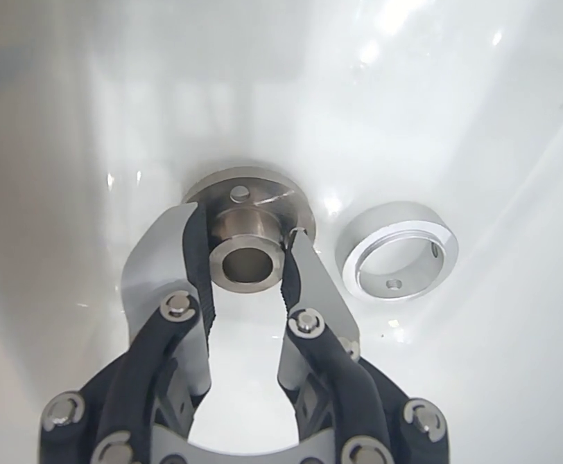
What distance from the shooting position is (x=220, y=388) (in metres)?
0.22

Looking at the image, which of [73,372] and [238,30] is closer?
[238,30]

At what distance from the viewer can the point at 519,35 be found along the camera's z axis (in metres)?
0.11

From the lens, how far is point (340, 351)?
0.276ft

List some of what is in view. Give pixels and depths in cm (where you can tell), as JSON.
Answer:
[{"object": "flanged metal bushing", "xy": [243, 226], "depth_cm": 11.9}, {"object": "silver ring", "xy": [401, 260]}]

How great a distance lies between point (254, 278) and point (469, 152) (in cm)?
9.6

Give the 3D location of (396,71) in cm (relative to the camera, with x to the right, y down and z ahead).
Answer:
(3.8, -5.3, 11.4)

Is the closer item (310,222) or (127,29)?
(127,29)

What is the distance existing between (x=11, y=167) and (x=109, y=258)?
0.234 feet

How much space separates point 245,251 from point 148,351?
0.06 metres

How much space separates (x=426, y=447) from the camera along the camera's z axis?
71 millimetres

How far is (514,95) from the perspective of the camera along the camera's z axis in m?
0.12

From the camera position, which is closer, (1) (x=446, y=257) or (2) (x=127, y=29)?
(2) (x=127, y=29)

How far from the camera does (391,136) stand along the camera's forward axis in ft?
0.42

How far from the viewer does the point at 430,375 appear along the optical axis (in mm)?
232

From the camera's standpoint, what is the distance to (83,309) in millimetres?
134

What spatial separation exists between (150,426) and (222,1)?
0.370 feet

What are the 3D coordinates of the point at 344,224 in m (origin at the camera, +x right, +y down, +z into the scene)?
(0.027, -0.003, 0.148)
